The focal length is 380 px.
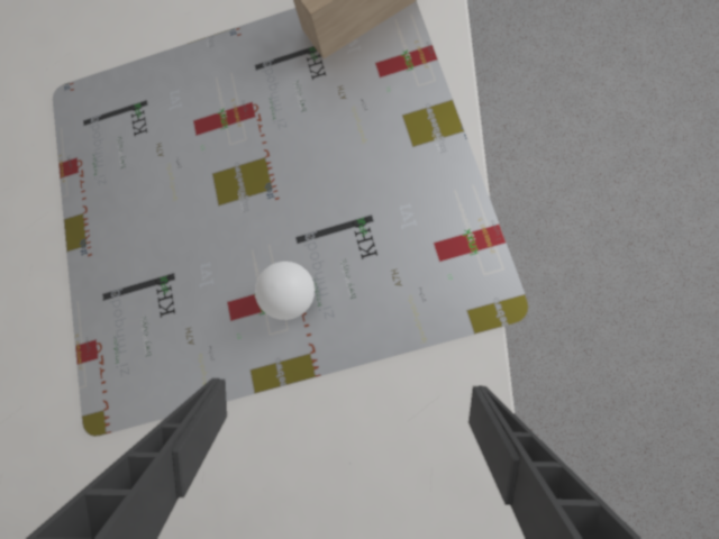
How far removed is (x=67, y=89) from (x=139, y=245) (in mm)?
186

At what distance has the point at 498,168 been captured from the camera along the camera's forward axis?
4.159 ft

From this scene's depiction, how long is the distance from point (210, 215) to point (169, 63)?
16.3 centimetres

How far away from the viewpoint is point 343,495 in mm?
268

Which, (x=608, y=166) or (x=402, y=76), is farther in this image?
(x=608, y=166)

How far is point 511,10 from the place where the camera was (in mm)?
1380

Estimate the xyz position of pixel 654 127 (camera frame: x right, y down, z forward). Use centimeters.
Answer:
(96.7, -46.6, 123.5)

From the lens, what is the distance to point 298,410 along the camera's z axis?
283mm

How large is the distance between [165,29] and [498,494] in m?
0.494

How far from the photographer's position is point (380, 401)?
27.7cm

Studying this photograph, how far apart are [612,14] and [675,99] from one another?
1.254ft

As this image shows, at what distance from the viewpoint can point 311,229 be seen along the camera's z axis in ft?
1.013

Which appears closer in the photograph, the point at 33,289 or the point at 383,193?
the point at 383,193

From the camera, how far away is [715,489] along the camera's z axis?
1.021 m

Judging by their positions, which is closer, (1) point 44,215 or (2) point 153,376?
(2) point 153,376

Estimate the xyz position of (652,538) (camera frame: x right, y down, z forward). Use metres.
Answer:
(0.789, 0.725, 1.015)

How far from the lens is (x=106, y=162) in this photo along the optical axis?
0.344 meters
